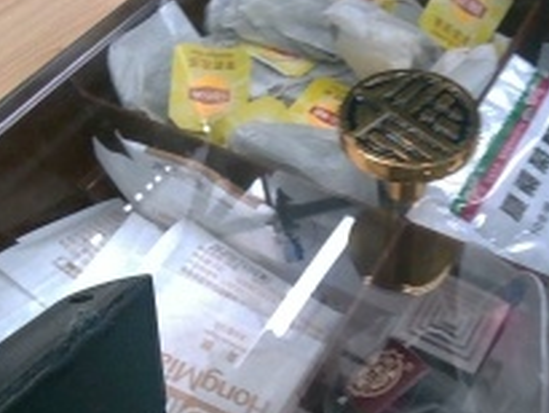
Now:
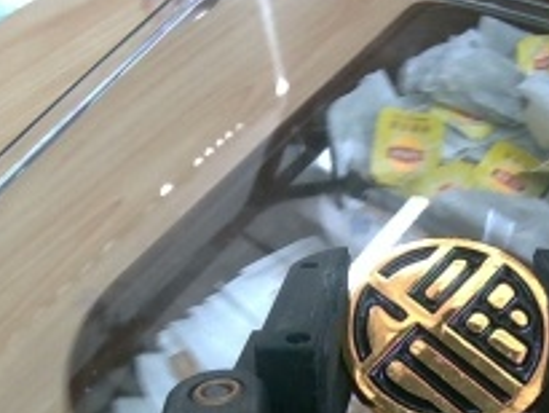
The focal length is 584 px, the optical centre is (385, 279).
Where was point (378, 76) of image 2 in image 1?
[172, 9]
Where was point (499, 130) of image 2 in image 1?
[319, 67]
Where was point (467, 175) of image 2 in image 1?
[277, 112]
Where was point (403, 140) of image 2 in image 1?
[205, 80]
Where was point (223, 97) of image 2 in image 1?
[27, 60]
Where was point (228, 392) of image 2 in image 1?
on the gripper
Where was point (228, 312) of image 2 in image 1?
out of view
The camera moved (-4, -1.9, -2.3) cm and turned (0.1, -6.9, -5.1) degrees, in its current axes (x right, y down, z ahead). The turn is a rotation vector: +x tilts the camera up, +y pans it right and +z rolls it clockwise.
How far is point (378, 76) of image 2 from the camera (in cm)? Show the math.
Same point in image 1: (172, 9)
Lens distortion: small
Corrected for the turn = (172, 9) rotated by (-0.1, 6.9, 5.1) degrees = (272, 5)
Parallax in x = 272 - 378 = -106 px
Pixels from centre = 272 - 385 = -113 px
Depth = (focal length * move right - pixels from centre * move ahead) / parallax = (584 * (-4) - (-113) * (-2.3)) / (-106) = (-2336 - 259.9) / (-106) = -2595.9 / (-106) = 24.5 cm
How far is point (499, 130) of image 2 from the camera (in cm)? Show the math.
Same point in image 1: (319, 67)
Lens distortion: small
Corrected for the turn = (319, 67) rotated by (-0.1, 6.9, 5.1) degrees = (408, 67)
Parallax in x = 408 - 499 = -91 px
Pixels from centre = 408 - 385 = 23 px
Depth = (focal length * move right - pixels from centre * move ahead) / parallax = (584 * (-4) - 23 * (-2.3)) / (-91) = (-2336 - (-52.9)) / (-91) = -2283.1 / (-91) = 25.1 cm
